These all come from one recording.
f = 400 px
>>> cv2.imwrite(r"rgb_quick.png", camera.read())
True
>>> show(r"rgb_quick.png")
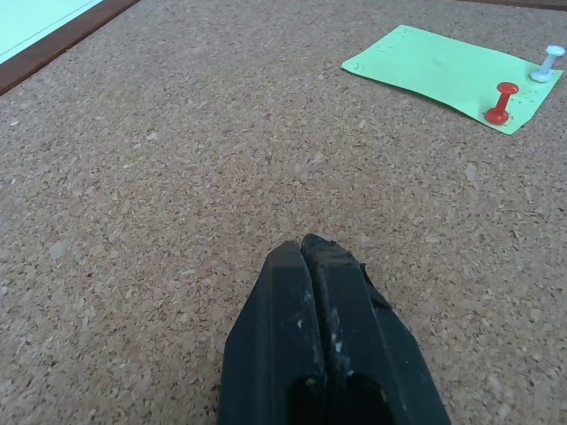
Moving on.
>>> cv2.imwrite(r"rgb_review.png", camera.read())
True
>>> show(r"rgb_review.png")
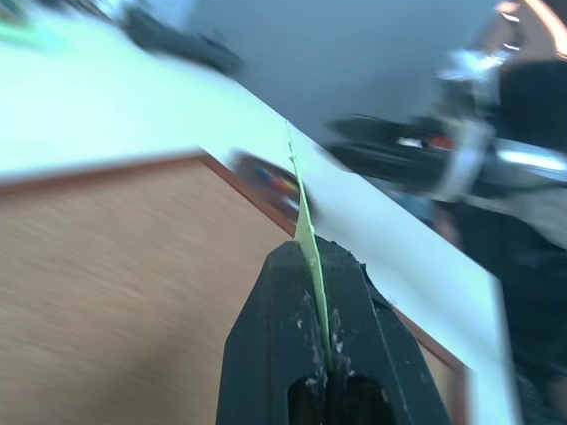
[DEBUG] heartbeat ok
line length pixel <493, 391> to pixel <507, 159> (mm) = 197
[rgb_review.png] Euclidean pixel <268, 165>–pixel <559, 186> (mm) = 262
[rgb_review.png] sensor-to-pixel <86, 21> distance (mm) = 545
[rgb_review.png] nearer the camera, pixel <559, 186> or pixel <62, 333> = pixel <62, 333>
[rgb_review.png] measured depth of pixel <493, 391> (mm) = 336
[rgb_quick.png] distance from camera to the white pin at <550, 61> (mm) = 157
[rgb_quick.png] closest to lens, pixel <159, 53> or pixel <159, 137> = pixel <159, 137>
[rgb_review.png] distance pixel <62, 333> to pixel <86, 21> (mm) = 539
